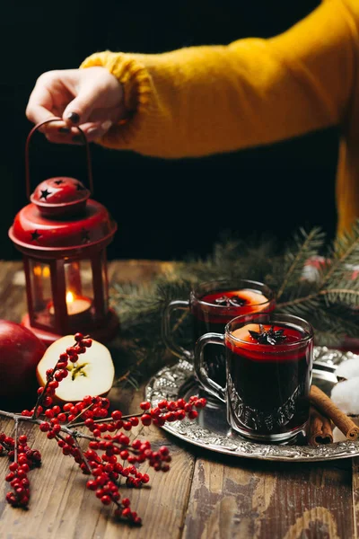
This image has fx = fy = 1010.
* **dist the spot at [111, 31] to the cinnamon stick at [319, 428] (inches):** 23.9
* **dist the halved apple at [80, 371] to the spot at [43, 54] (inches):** 17.5
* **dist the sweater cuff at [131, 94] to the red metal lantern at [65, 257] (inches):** 7.9
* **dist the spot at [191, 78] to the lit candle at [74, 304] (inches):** 11.6
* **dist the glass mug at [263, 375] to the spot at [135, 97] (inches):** 14.0
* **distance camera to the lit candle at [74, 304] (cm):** 97.3
